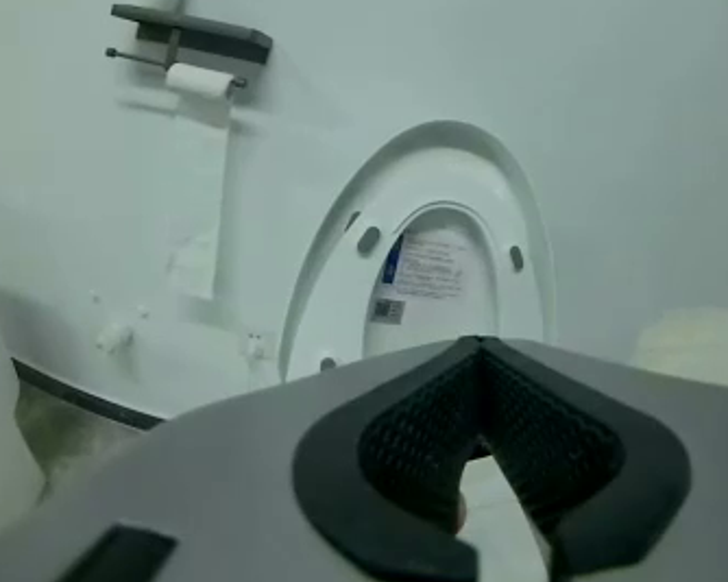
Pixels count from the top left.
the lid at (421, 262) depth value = 20.2 in
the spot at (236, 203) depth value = 25.5 in
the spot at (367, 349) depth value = 21.6 in
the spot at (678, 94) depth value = 18.2 in
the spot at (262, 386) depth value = 34.7 in
